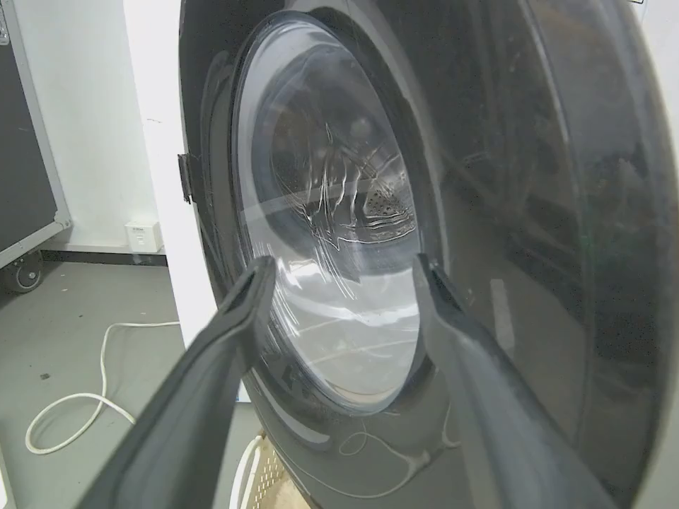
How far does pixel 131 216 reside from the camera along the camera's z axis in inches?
43.94

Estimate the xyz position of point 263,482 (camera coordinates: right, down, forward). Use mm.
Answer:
(-103, 309, 471)

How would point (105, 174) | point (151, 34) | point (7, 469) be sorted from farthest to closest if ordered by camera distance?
1. point (105, 174)
2. point (7, 469)
3. point (151, 34)

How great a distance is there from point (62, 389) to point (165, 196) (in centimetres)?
55.7

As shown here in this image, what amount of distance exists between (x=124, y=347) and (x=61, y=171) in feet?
2.040

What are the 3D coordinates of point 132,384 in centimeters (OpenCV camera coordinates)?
(-43.9, 27.7, 74.3)

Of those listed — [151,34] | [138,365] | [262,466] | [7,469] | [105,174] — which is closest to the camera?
[151,34]

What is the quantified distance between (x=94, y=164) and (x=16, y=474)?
0.822 m

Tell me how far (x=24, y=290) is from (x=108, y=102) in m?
0.611

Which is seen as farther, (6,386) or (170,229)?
(6,386)

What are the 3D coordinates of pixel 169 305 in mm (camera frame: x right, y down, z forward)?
(-479, 145, 987)

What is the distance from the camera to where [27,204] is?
0.965 metres

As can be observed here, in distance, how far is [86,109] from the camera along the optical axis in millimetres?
968

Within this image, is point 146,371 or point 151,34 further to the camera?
point 146,371

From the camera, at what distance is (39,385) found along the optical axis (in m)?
0.737

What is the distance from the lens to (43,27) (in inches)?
34.43

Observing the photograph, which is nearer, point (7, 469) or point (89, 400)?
point (7, 469)

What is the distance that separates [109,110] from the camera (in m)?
0.969

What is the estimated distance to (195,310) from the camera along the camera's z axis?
1.869 ft

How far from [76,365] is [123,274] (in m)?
0.412

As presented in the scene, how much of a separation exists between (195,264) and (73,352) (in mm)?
551

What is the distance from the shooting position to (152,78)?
41.6 centimetres

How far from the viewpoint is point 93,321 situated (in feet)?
3.054
